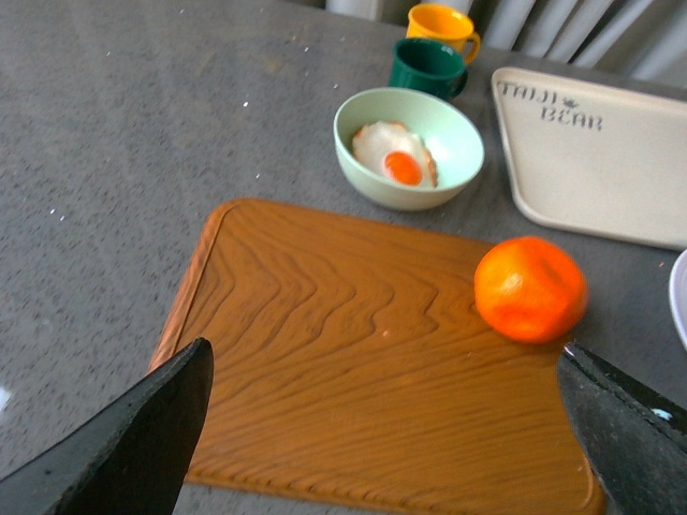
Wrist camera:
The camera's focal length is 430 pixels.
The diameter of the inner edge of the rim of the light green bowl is 0.129 m.
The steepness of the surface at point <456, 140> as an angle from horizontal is 68°.
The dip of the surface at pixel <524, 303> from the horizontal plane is 63°.
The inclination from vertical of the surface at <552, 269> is 82°.
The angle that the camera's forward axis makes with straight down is 37°.
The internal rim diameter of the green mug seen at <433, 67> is 0.068 m.
